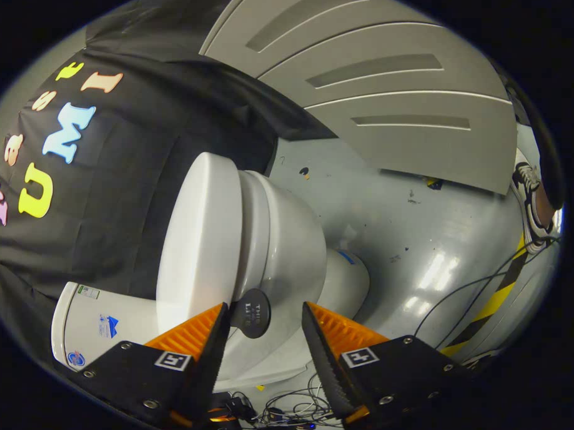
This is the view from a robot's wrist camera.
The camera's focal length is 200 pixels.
Tell me by how much the point at (x=190, y=125) is farther from the camera than the point at (x=314, y=85). Roughly is fine.
24 inches
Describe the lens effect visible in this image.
The view is strongly curved like a fisheye lens, with dark corners around it.
Quick one: depth of the point at (x=403, y=326)? Roughly is fine.
13 inches
What's the range from the camera to the point at (x=107, y=196)? Roughly is fine.
27 inches
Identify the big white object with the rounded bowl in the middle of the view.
It is a toilet.
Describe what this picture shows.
A wide-angle view shows a gripper with orange-lined fingers in front of a white toilet, with a black sheet bearing colourful letters, grey drawer-like panels and a shiny grey floor around it.
